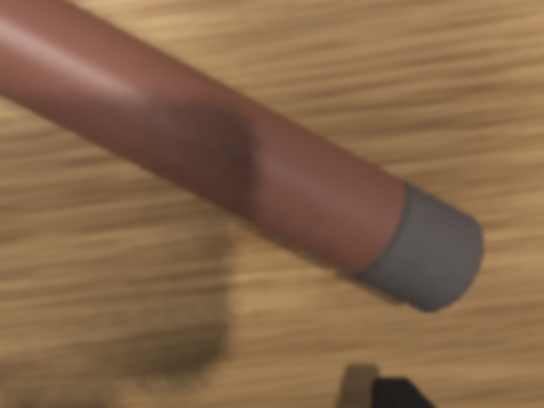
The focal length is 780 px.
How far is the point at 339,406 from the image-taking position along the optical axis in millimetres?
117

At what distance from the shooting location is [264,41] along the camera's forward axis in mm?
99

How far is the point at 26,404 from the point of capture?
110 millimetres

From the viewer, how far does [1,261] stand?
4.07 inches

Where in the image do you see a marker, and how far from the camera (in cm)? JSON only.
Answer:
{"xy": [13, 36], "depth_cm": 8.2}

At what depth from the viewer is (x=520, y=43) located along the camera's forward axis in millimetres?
104

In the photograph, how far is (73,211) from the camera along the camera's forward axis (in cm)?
10.3
